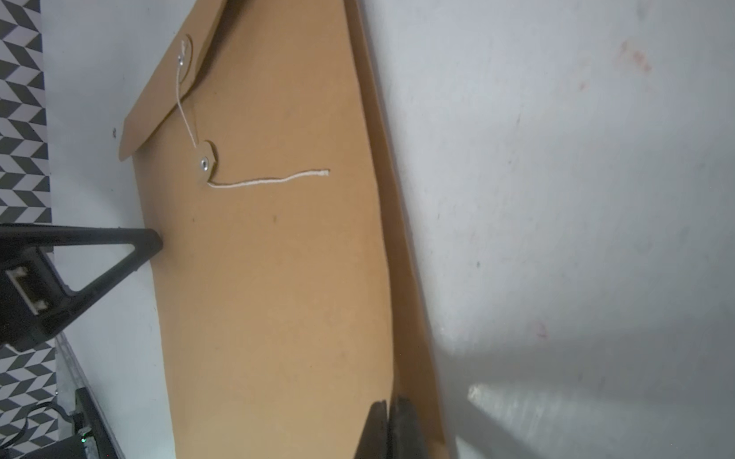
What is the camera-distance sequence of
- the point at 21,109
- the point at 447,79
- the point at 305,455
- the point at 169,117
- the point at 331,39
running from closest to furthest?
1. the point at 447,79
2. the point at 331,39
3. the point at 305,455
4. the point at 169,117
5. the point at 21,109

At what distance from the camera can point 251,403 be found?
154mm

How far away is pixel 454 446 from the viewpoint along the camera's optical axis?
0.095 metres

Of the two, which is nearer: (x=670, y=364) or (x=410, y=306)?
(x=670, y=364)

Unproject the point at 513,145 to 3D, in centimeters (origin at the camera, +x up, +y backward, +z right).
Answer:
(2.0, -7.8, 3.8)

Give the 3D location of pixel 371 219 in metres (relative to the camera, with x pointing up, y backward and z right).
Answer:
(0.003, -0.103, 0.002)

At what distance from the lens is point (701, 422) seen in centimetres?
6.1

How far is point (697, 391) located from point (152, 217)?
281mm

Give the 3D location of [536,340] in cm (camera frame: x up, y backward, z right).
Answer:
(-2.7, -7.8, 4.4)

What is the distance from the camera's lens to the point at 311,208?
0.119 m

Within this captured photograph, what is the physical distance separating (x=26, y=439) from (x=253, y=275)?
0.692 m

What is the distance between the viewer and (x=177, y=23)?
18.0 centimetres

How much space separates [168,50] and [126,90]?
0.100m

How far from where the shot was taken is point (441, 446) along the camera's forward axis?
0.096m

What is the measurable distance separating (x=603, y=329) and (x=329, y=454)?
0.112 metres

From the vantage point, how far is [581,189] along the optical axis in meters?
0.070

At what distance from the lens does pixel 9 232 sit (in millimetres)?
169

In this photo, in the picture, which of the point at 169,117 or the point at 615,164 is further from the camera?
the point at 169,117

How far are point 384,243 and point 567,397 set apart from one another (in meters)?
0.063

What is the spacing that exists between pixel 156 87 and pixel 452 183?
0.204m

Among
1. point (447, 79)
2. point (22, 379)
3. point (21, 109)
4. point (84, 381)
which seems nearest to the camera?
point (447, 79)

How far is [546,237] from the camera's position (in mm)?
75

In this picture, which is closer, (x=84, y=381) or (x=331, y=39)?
(x=331, y=39)
